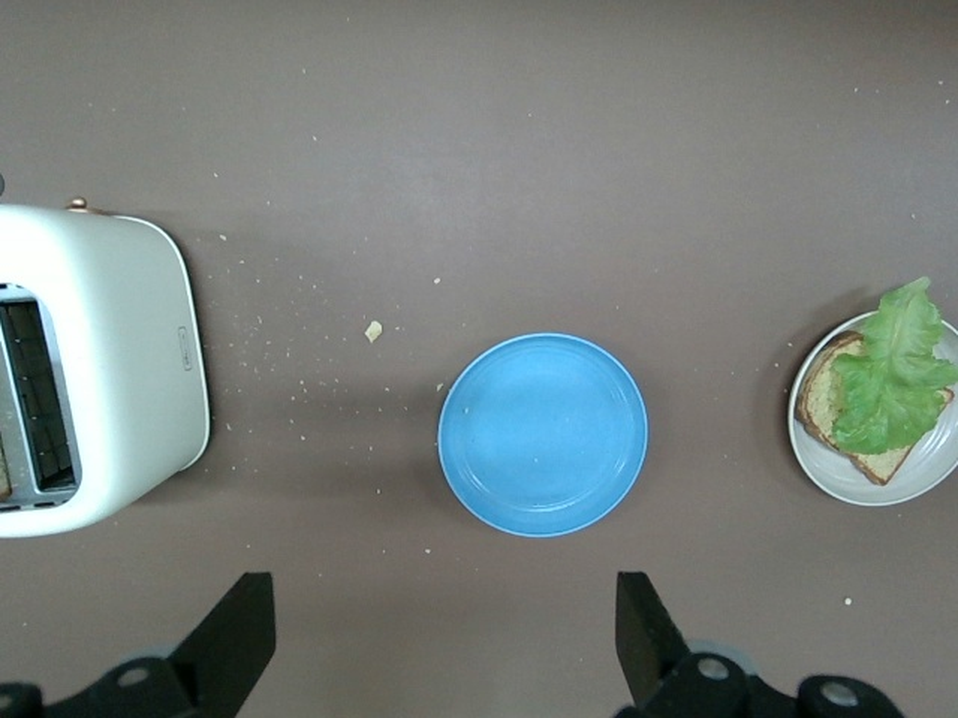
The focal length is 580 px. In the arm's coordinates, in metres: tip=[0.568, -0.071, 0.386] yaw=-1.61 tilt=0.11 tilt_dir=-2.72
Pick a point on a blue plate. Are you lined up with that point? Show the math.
Blue plate: pixel (544, 425)
Going straight down, the gripper lands at: (453, 356)
Gap right in the image ≈ 0.086 m
Gap up in the image ≈ -0.070 m
Image right, in the arm's axes = (cos(yaw), sin(yaw)) = (cos(-1.61), sin(-1.61)) = (-0.039, -0.999)
Image up, in the arm's axes = (-sin(yaw), cos(yaw)) = (0.999, -0.039)
Move = gap right * image right + gap up * image up = 0.086 * (-0.039, -0.999) + (-0.070) * (0.999, -0.039) = (-0.073, -0.083) m
New position = tip + move = (0.568, -0.071) + (-0.073, -0.083) = (0.495, -0.154) m
Distance to move = sqrt((-0.073)^2 + (-0.083)^2) = 0.111 m
Lined up (within 0.02 m)? 0.111 >= 0.02, so no
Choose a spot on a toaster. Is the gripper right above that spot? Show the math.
Toaster: pixel (105, 403)
Going straight down, the gripper lands at: (453, 356)
Gap right in the image ≈ -0.231 m
Gap up in the image ≈ 0.002 m
Image right, in the arm's axes = (cos(yaw), sin(yaw)) = (cos(-1.61), sin(-1.61)) = (-0.039, -0.999)
Image up, in the arm's axes = (-sin(yaw), cos(yaw)) = (0.999, -0.039)
Move = gap right * image right + gap up * image up = -0.231 * (-0.039, -0.999) + 0.002 * (0.999, -0.039) = (0.011, 0.231) m
New position = tip + move = (0.568, -0.071) + (0.011, 0.231) = (0.579, 0.160) m
Distance to move = sqrt(0.011^2 + 0.231^2) = 0.231 m
Lined up (within 0.02 m)? 0.231 >= 0.02, so no
